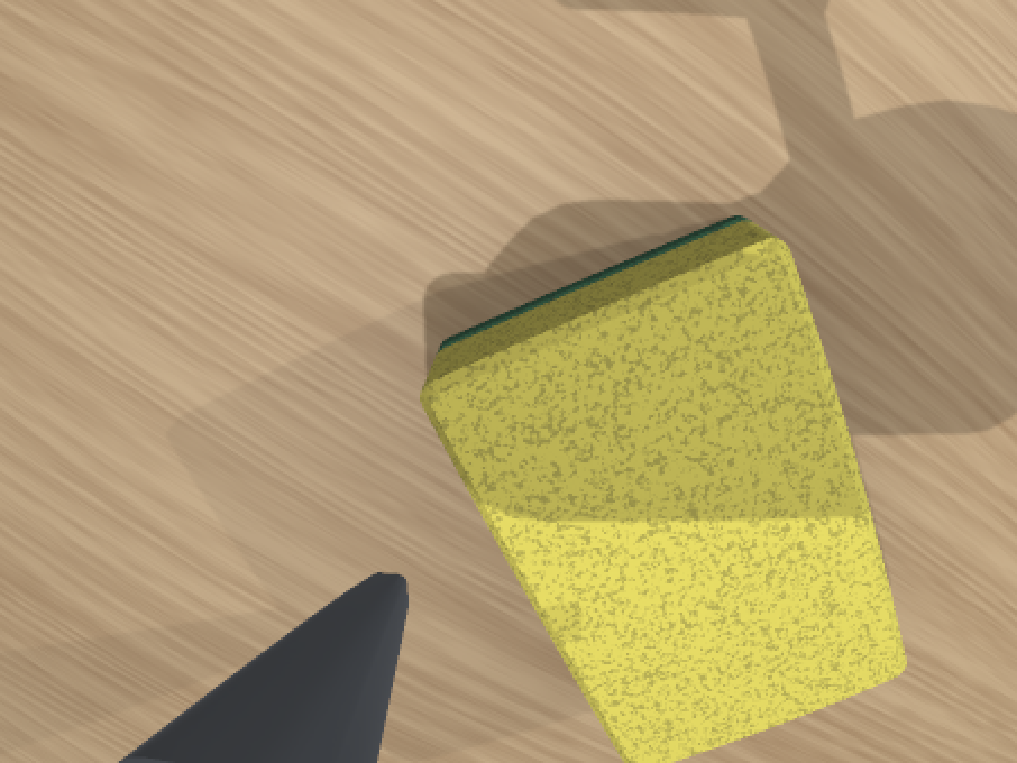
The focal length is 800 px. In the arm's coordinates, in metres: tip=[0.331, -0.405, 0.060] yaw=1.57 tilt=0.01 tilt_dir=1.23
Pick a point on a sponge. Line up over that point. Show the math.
Sponge: pixel (676, 492)
Where the gripper would land: (713, 486)
Gap right in the picture ≈ -0.007 m
Gap up in the picture ≈ -0.001 m
Picture right, in the arm's axes = (cos(yaw), sin(yaw)) = (cos(1.57), sin(1.57)) = (0.001, 1.000)
Picture up, in the arm's axes = (-sin(yaw), cos(yaw)) = (-1.000, 0.001)
Move = gap right × picture right + gap up × picture up = -0.007 × (0.001, 1.000) + (-0.001) × (-1.000, 0.001) = (0.001, -0.007) m
Goal = tip + move = (0.331, -0.405) + (0.001, -0.007) = (0.332, -0.412) m
Length of the move = √(0.001² + (-0.007)²) = 0.007 m
Lined up already (within 0.02 m)? 0.007 < 0.02, so yes
